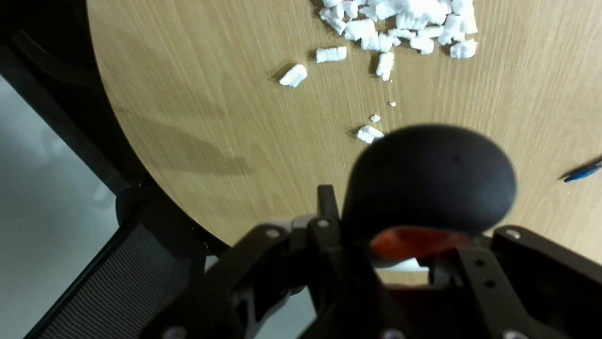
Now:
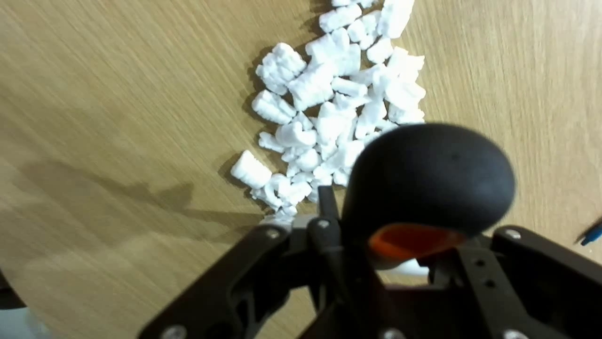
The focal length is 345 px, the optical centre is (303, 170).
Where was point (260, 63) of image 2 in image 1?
out of view
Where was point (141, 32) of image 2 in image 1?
out of view
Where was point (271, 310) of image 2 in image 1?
on the gripper
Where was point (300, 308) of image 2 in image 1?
[310, 151]
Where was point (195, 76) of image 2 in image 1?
out of view
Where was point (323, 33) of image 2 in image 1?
out of view
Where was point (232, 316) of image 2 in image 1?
on the gripper
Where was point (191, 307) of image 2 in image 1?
on the gripper
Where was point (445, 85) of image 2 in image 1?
out of view
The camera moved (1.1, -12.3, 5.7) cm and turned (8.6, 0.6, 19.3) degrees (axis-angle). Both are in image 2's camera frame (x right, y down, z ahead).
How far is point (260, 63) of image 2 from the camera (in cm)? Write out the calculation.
In image 1: out of view, so can't triangulate
Depth ~ 24.6 cm
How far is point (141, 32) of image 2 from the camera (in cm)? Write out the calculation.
In image 1: out of view, so can't triangulate
Depth ~ 22.2 cm
